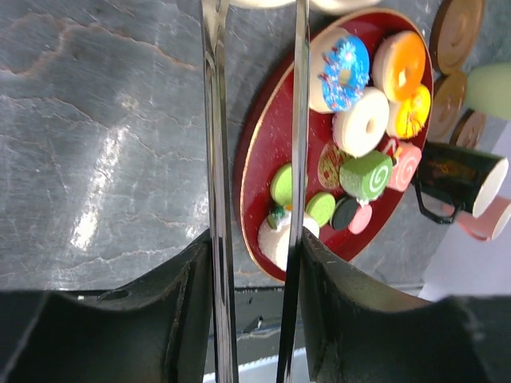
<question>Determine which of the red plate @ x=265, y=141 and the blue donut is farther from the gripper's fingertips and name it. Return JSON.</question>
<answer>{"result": "blue donut"}</answer>
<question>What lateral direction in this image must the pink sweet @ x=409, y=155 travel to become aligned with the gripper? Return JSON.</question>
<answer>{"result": "left"}</answer>
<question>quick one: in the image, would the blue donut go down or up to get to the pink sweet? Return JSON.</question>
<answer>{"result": "down"}</answer>
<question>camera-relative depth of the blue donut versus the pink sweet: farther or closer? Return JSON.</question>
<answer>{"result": "closer"}</answer>
